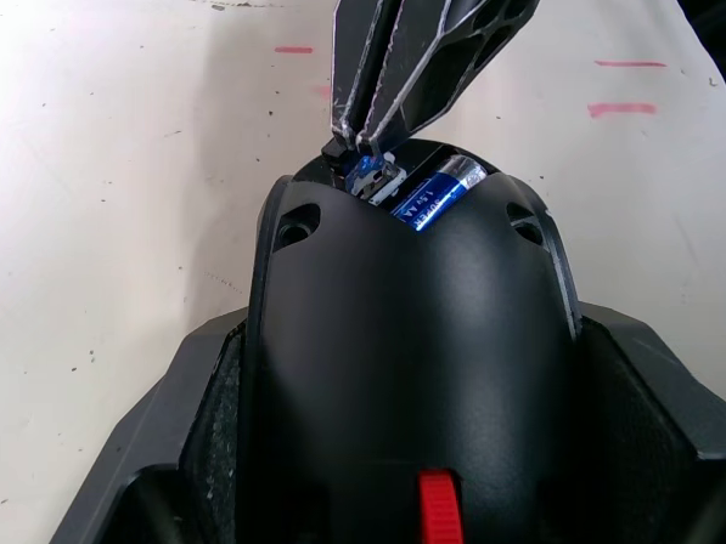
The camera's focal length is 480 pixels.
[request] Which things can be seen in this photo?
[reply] A rounded black device with a red ridged piece, a blue and silver AA battery, black gripper parts, and a white surface with red marks and dark specks.
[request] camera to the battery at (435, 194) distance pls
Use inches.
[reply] 3.7 inches
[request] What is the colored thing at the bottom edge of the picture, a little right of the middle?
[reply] It is a red ridged piece, like a switch or tab, set into a black casing.
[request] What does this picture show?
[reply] A black gripper works at the open compartment of a rounded black device with a blue and silver AA battery in it, over a scuffed white surface with red marks.
